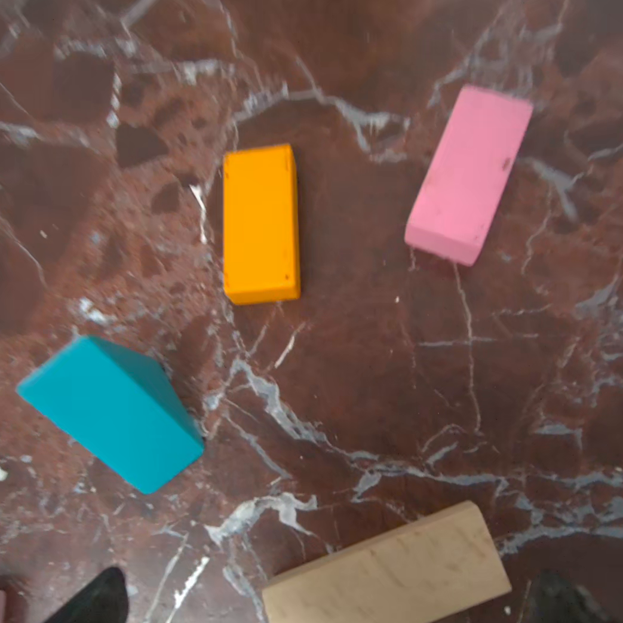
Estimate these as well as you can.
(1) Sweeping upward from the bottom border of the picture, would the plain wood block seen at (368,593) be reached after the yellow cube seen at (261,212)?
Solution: no
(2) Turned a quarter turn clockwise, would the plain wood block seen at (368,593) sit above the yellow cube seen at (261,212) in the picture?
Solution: no
